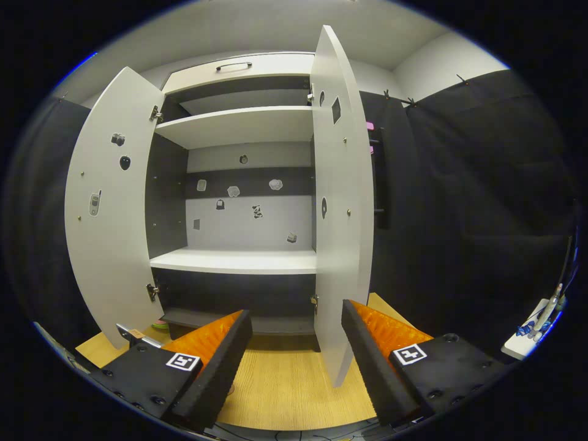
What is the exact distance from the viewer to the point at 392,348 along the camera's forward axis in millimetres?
73

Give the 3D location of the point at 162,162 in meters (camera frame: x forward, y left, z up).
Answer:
(0.517, 0.437, 0.225)

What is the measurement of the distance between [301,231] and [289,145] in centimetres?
40.3

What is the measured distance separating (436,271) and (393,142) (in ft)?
2.958

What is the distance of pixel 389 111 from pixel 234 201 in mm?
1151

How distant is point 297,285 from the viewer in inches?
31.50

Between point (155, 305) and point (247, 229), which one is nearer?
point (155, 305)

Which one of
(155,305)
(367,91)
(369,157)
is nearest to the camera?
(369,157)

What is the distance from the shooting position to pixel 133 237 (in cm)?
38.9

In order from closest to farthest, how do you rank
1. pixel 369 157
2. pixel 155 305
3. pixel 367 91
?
1. pixel 369 157
2. pixel 155 305
3. pixel 367 91

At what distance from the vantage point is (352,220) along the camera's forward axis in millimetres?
233

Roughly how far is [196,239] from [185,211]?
145 mm

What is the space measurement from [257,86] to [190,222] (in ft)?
2.149

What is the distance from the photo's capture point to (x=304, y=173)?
767 mm

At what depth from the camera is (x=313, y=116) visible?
1.493 ft

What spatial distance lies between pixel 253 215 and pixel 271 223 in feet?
0.264

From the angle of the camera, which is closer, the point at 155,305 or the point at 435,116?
the point at 155,305

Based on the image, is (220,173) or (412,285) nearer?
(220,173)

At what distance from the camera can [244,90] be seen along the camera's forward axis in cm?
51.9

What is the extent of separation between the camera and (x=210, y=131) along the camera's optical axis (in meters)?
0.540

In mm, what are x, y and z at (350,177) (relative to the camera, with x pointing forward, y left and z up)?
(235, -71, 61)

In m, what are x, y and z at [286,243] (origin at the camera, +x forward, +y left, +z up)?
(0.794, 0.029, -0.107)

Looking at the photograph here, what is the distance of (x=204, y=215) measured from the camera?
0.755 m
